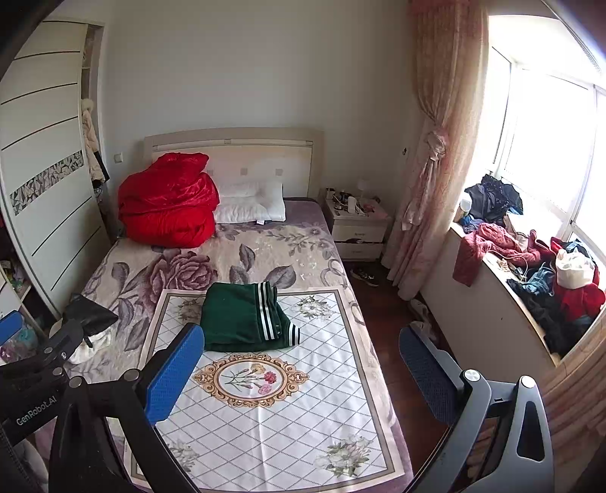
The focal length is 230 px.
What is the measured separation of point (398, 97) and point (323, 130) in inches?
29.22

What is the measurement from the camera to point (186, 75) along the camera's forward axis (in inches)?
47.32

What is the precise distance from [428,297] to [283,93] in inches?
74.32

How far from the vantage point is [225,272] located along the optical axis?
1231mm

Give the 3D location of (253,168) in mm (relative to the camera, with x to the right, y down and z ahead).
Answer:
(-358, -689, 1696)

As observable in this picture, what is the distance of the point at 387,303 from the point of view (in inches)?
65.74

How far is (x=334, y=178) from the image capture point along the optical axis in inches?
74.53

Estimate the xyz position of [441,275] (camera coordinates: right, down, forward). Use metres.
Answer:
(1.021, 0.121, 1.459)

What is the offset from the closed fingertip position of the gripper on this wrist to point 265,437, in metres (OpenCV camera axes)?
(-0.113, 0.548, 0.468)

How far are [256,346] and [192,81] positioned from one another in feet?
5.996

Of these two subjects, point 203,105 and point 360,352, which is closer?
point 360,352

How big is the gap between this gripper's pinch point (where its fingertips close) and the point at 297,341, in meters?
0.824

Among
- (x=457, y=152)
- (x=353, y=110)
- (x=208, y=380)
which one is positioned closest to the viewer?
(x=208, y=380)

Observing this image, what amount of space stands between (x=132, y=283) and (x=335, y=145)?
1744mm

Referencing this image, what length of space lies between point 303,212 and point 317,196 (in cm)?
29.6

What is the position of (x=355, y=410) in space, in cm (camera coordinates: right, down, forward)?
(20.0, 54.0, 69.1)

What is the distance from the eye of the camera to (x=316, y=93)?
1.448 m

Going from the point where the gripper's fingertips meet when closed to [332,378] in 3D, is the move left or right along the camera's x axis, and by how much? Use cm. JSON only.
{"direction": "right", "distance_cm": 12.2}

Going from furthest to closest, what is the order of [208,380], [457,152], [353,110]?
[353,110] → [457,152] → [208,380]

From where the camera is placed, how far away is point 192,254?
4.322 ft

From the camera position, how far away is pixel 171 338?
0.862 m

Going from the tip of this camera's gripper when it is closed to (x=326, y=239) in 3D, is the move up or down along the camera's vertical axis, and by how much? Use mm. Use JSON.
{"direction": "up", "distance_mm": 154}

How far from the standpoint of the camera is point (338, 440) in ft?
1.967

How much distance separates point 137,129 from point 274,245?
1537mm

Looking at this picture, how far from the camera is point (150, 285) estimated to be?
1.090 metres

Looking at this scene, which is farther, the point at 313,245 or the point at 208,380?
the point at 313,245

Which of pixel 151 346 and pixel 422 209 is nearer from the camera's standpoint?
pixel 151 346
